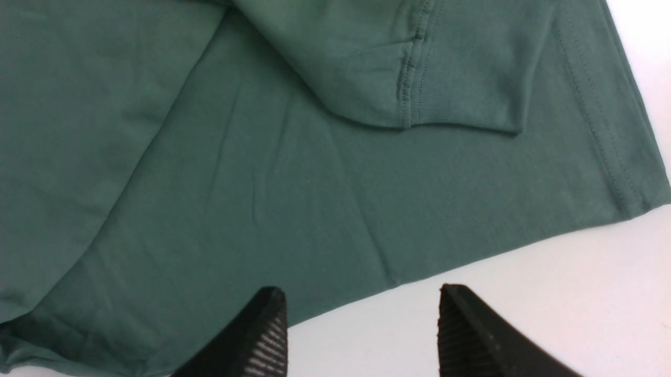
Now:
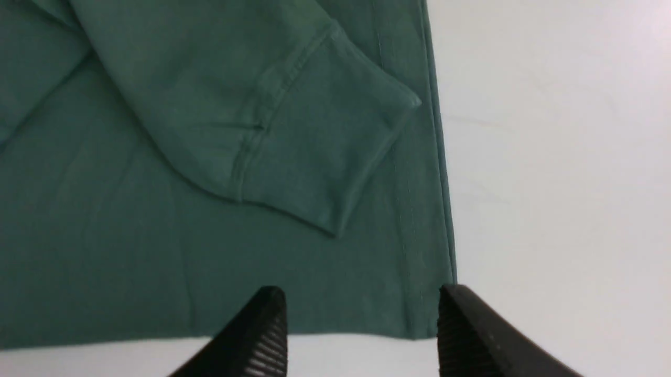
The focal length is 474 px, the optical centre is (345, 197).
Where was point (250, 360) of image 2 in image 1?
on the gripper
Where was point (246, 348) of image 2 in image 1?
on the gripper
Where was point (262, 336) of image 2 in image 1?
on the gripper
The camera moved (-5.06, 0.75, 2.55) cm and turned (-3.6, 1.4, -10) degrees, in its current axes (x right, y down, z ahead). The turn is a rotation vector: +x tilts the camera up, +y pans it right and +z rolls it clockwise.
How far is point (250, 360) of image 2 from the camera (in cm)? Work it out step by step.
Match in image 1: it moves with the camera, so can't triangulate
Depth by eye ≈ 8.5 cm
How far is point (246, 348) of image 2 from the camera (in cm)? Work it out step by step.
Match in image 1: it moves with the camera, so can't triangulate
Depth by eye ≈ 8.6 cm
